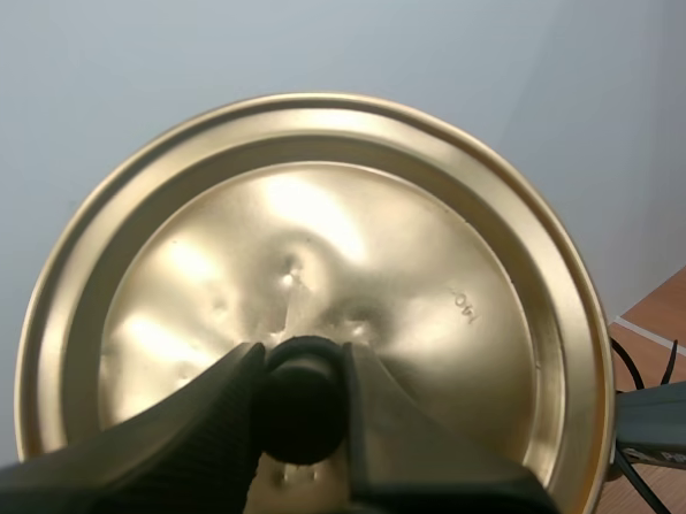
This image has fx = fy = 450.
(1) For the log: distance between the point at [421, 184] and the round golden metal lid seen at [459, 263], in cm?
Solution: 2.8 cm
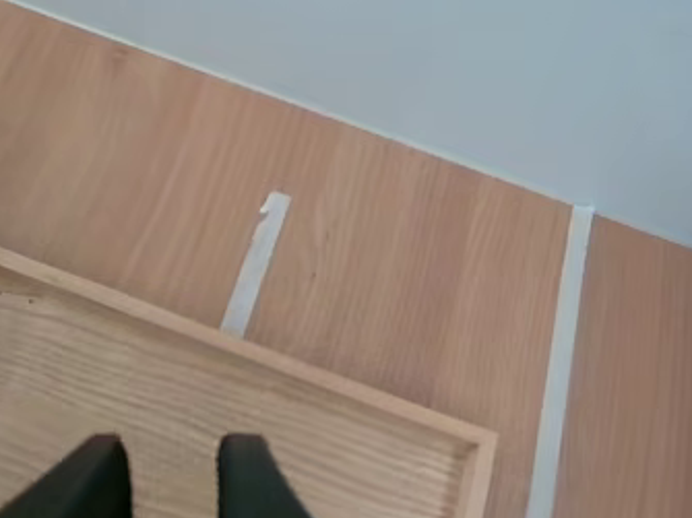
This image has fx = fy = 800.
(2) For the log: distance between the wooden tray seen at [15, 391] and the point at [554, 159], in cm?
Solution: 29.5 cm
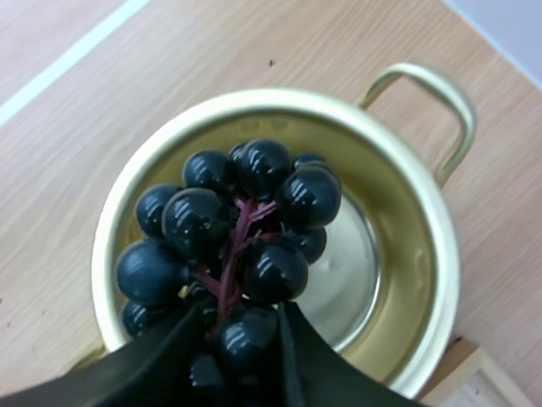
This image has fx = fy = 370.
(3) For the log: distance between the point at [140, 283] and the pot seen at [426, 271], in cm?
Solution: 12.0 cm
